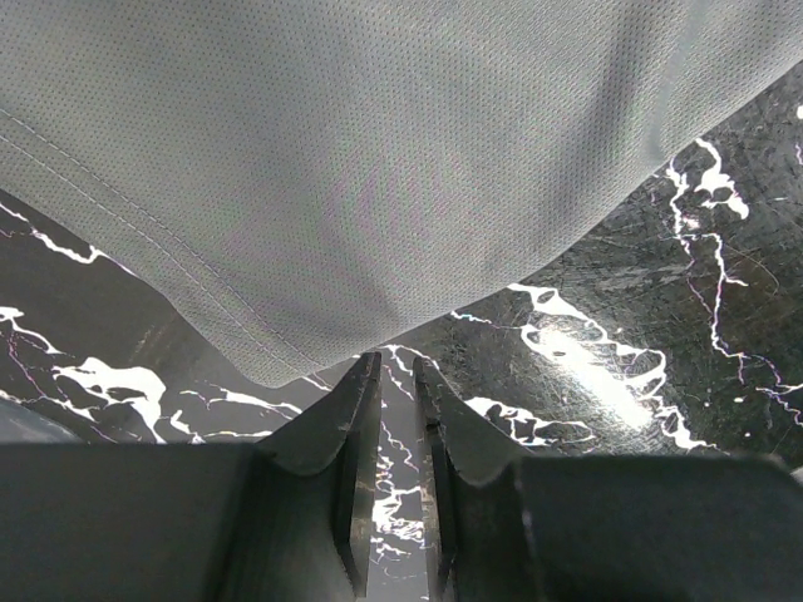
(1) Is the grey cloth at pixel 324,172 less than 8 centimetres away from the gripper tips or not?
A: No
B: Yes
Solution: B
